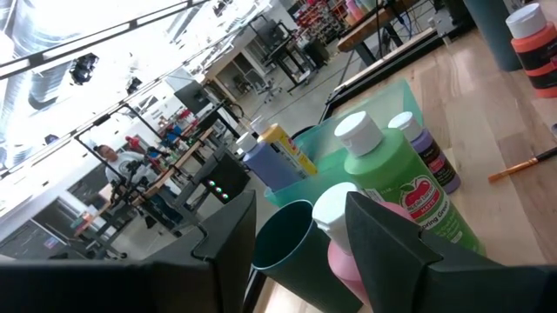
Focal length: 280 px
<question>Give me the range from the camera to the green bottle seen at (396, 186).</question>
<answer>19.1 centimeters.</answer>
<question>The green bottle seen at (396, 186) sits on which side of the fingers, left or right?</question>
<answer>Right.</answer>
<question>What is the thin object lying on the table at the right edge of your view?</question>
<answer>A paintbrush</answer>
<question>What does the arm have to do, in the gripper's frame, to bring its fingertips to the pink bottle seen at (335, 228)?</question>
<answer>1.4 centimeters right, 1.6 centimeters down and 1.0 centimeters forward.</answer>
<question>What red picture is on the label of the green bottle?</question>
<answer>A red apple</answer>
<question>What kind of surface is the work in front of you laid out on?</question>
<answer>It is a light wood-look tabletop.</answer>
